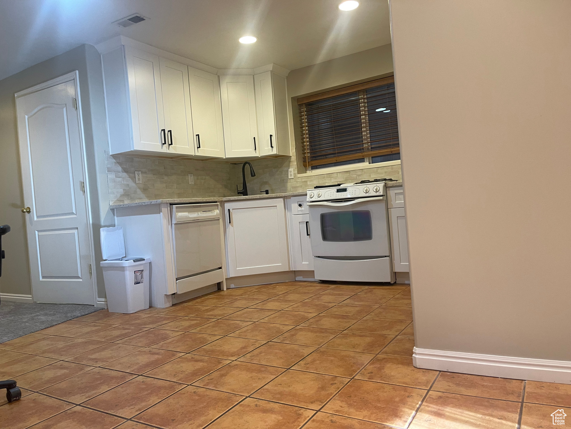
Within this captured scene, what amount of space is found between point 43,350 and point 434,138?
233cm

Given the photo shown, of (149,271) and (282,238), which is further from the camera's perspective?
(282,238)

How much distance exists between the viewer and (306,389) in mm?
1617

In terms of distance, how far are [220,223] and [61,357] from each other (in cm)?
181

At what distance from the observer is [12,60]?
3.66 meters

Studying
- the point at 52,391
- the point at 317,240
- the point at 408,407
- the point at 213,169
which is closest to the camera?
the point at 408,407

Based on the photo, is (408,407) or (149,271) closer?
(408,407)

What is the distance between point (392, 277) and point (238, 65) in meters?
2.52

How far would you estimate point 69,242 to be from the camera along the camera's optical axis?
3689 mm

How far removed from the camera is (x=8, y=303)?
409cm

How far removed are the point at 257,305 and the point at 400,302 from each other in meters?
1.02

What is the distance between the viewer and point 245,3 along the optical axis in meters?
2.97

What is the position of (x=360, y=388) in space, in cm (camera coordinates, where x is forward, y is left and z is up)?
(159, -28, -64)

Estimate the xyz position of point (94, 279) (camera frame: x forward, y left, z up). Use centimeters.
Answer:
(355, 158, -54)

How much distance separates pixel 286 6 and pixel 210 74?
1418mm

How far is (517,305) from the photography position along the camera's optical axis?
5.14 feet

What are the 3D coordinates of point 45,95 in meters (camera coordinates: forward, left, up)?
(3.76, 2.11, 1.04)

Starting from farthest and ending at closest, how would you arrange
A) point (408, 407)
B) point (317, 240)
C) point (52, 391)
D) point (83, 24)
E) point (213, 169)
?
1. point (213, 169)
2. point (317, 240)
3. point (83, 24)
4. point (52, 391)
5. point (408, 407)

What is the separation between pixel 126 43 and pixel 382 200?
2406 millimetres

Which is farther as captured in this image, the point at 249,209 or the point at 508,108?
the point at 249,209

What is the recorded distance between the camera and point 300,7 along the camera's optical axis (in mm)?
3100

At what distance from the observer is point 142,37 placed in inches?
135

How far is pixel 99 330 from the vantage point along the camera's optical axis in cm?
279
